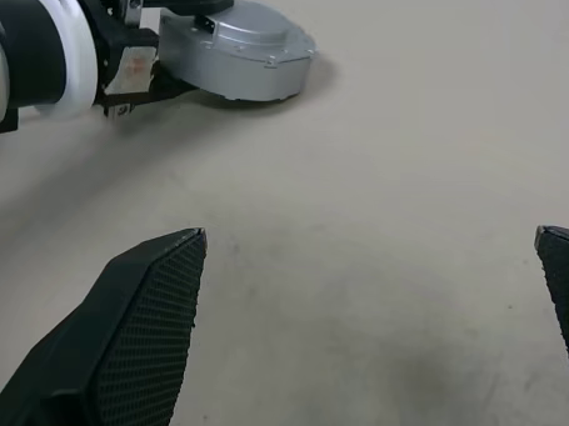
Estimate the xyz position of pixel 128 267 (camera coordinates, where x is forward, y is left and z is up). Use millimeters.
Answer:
(80, 24, -9)

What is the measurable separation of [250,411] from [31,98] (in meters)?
0.166

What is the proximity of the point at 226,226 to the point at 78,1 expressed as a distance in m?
0.126

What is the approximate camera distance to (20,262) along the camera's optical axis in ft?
0.740

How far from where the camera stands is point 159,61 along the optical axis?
27.4 centimetres

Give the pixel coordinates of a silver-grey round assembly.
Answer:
[249, 51]

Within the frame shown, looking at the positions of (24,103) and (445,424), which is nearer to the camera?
(445,424)

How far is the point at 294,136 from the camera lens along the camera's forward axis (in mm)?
256

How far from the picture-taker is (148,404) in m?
0.074

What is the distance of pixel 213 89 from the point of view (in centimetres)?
26.6

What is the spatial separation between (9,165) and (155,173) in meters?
0.094

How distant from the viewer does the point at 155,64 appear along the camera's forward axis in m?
0.272

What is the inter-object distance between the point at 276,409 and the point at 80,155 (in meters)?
0.189

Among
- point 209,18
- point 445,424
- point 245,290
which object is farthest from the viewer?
point 209,18

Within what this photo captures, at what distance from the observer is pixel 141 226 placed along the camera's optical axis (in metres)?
0.227

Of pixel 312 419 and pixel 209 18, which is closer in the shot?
pixel 312 419

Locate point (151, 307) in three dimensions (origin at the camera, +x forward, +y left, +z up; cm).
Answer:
(7.7, 2.0, -1.4)

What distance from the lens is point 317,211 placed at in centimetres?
21.4
